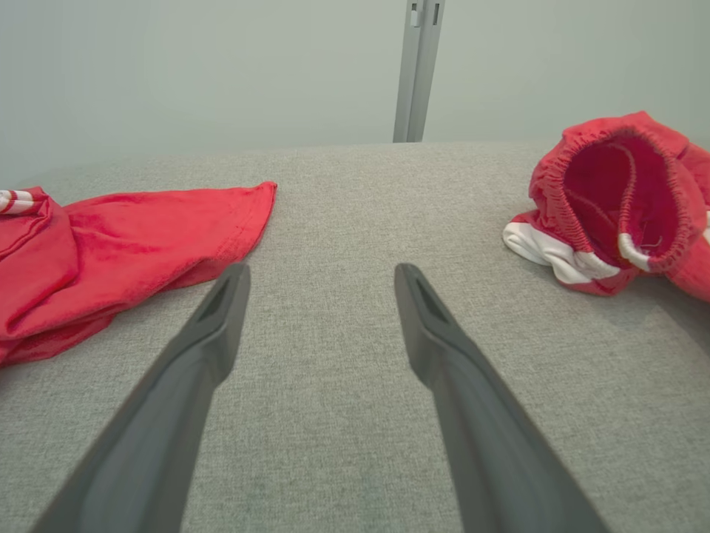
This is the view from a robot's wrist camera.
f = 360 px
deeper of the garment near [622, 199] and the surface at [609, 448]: the garment near [622, 199]
